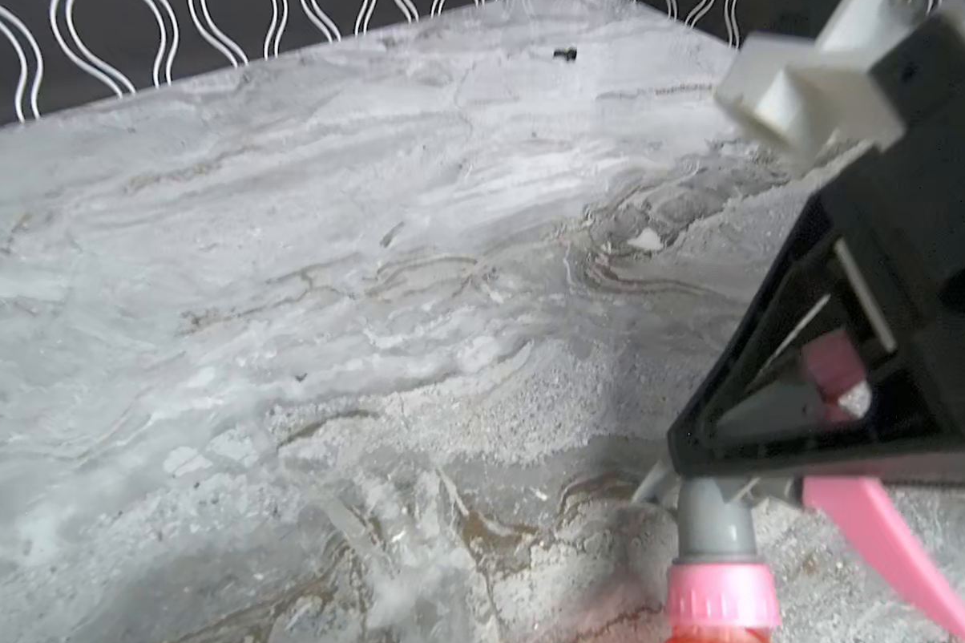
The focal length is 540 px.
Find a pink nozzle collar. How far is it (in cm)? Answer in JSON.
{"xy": [716, 595], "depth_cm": 14.8}
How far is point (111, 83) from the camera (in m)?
0.343
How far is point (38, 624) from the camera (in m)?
0.165
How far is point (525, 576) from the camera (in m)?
0.191
